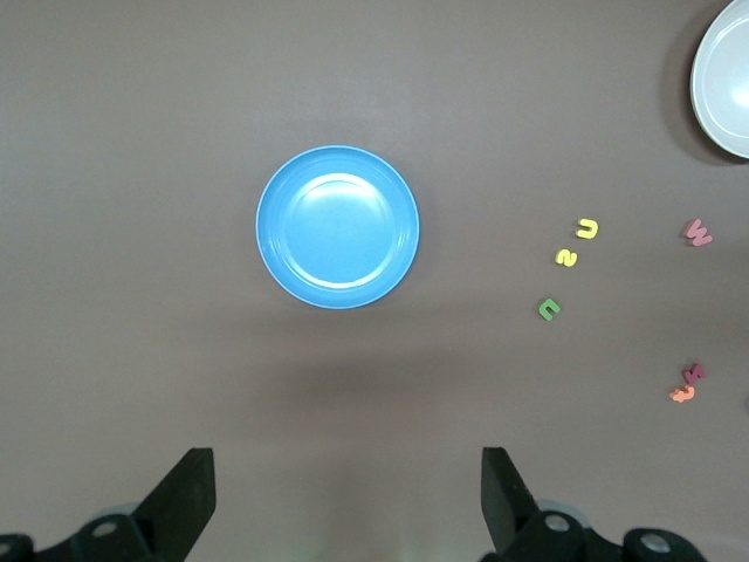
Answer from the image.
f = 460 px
[request] Tell me whether the blue plate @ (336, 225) is above or below the gripper axis in the wrist view, and how far. I need it in centimeters. Answer in a sentence.
[reply] Moving 10.2 centimeters up aligns it.
[request] How big is the sideways gap from the hand to the blue plate, and which way (centimeters)? Tell me briefly.
[reply] Should be 4.2 centimeters to the left.
[request] Robot, how far forward along the gripper's axis is the blue plate from your fingertips (centimeters)? Tell me briefly.
[reply] 41.2 centimeters ahead.
